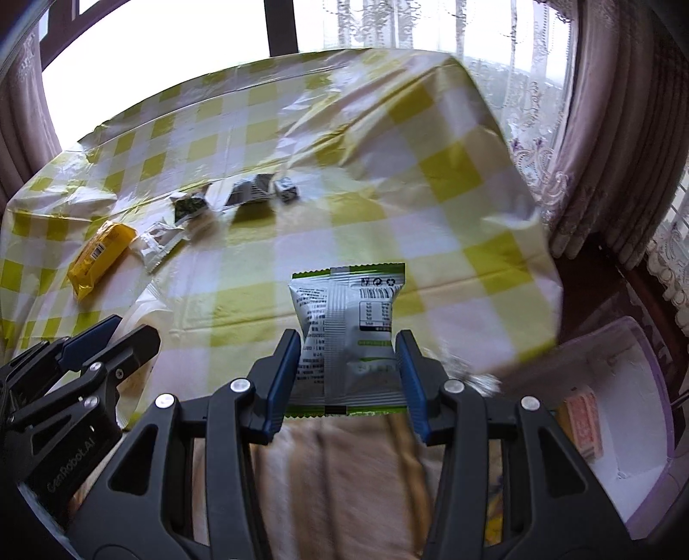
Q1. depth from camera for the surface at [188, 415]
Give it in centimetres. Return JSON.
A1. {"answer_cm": 6.2}

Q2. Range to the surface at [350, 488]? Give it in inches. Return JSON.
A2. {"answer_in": 3.3}

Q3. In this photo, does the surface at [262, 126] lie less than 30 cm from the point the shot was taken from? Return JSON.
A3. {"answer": false}

